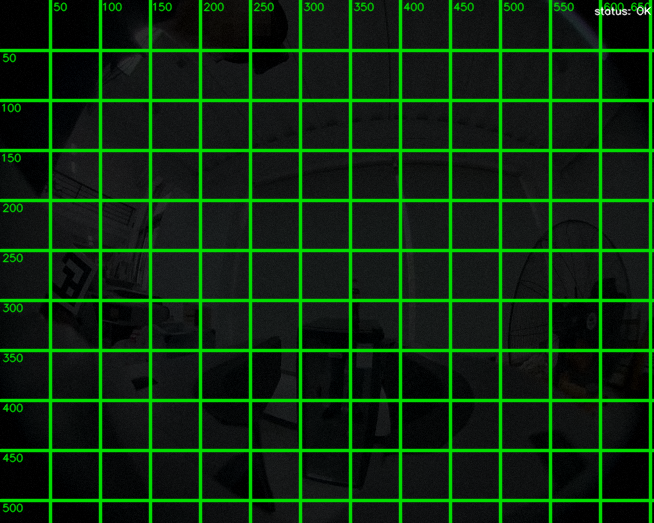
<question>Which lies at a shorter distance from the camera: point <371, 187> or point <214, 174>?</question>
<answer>point <371, 187></answer>
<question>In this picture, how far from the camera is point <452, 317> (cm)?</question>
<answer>98</answer>
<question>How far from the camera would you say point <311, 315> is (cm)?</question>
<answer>125</answer>
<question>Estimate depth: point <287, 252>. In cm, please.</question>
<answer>141</answer>
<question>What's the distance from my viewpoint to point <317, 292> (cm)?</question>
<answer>127</answer>
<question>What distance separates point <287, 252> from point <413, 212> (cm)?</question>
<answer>119</answer>
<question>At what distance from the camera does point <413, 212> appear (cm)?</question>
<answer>122</answer>
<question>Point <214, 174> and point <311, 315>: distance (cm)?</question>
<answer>224</answer>
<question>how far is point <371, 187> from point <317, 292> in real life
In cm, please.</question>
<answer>110</answer>
